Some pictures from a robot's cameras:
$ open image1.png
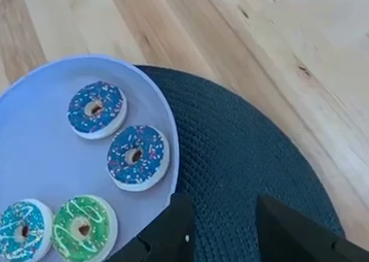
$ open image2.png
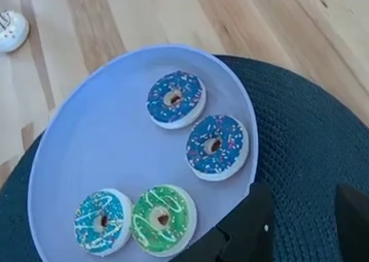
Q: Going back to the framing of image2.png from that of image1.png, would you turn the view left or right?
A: Left.
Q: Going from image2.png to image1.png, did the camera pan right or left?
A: Right.
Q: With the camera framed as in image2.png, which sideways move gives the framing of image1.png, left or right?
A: Right.
